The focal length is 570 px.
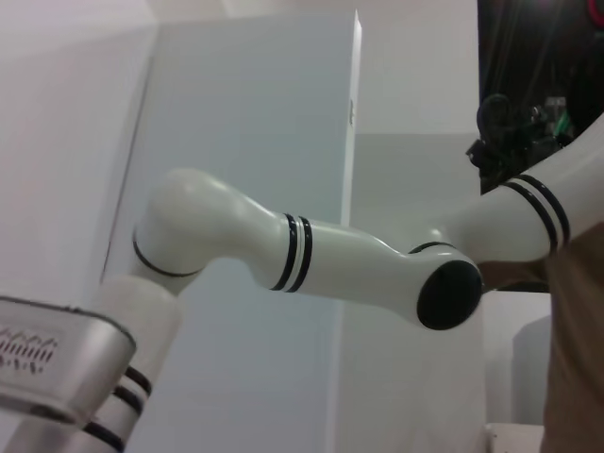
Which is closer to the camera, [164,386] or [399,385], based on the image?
[164,386]

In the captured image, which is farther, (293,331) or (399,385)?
(399,385)

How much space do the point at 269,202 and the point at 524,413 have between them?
263.0 cm

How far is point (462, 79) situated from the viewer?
213.3cm

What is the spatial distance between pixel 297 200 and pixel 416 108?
1.341 meters

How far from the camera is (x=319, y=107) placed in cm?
98.3

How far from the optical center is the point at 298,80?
1.009m

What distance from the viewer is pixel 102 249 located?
938 millimetres

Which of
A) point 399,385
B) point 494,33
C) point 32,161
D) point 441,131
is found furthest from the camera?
point 494,33

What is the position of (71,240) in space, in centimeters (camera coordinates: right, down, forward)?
(-33.2, 1.6, 85.6)

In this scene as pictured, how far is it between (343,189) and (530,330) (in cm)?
273.9

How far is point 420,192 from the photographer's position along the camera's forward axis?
1983 mm

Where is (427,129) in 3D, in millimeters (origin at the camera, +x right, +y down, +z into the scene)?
(473, -359, 2079)

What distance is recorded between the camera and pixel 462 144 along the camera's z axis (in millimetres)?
2025

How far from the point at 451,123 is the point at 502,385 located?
76.22 inches

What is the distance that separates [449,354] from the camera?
171.4 centimetres

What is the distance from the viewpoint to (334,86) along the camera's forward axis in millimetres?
993

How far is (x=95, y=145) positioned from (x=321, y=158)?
14.17 inches

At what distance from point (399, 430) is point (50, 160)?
4.158 ft

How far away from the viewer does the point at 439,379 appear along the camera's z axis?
1.695 meters

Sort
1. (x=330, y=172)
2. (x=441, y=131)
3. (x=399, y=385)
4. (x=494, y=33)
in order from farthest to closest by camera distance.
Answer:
(x=494, y=33)
(x=441, y=131)
(x=399, y=385)
(x=330, y=172)

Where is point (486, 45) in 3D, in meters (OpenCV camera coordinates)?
(1.382, -1.332, 4.206)

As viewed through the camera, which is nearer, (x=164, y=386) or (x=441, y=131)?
(x=164, y=386)
